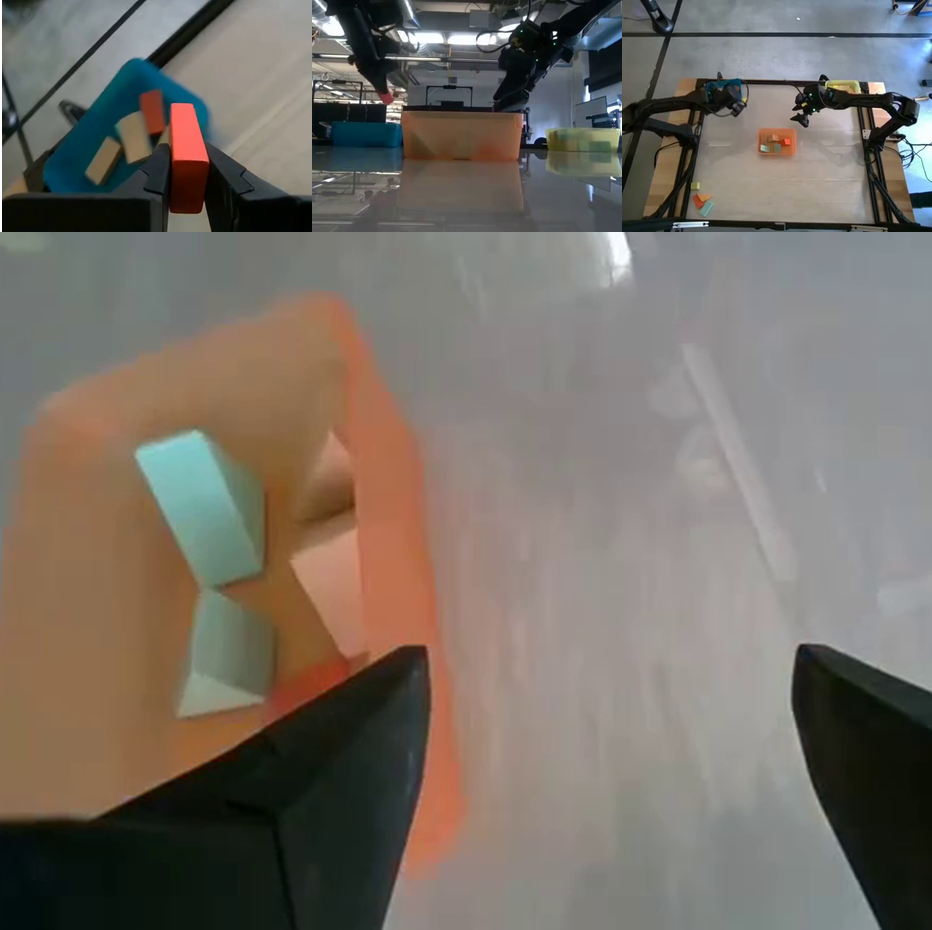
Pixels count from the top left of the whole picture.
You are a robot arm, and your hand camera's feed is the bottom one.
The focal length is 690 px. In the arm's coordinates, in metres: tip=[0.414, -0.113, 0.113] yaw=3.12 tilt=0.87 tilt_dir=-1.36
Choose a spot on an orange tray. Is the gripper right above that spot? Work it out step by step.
Orange tray: pixel (99, 654)
Going straight down, the gripper lands at: (667, 798)
Gap right in the image ≈ -0.187 m
Gap up in the image ≈ 0.049 m
Image right, in the arm's axes = (cos(yaw), sin(yaw)) = (cos(3.12), sin(3.12)) = (-1.000, 0.022)
Image up, in the arm's axes = (-sin(yaw), cos(yaw)) = (-0.022, -1.000)
Move = gap right × image right + gap up × image up = -0.187 × (-1.000, 0.022) + 0.049 × (-0.022, -1.000) = (0.186, -0.053) m
New position = tip + move = (0.414, -0.113) + (0.186, -0.053) = (0.600, -0.166) m
Length of the move = √(0.186² + (-0.053)²) = 0.193 m
Lined up (within 0.02 m)? 0.193 ≥ 0.02, so no
